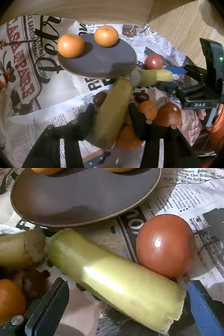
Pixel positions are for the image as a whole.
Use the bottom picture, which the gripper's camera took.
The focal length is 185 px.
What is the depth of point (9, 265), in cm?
13.3
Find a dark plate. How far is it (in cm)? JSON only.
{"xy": [72, 200], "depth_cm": 20.5}
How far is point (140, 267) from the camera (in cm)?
12.4
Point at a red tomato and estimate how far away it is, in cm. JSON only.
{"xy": [166, 244], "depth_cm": 12.1}
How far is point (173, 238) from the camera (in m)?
0.122
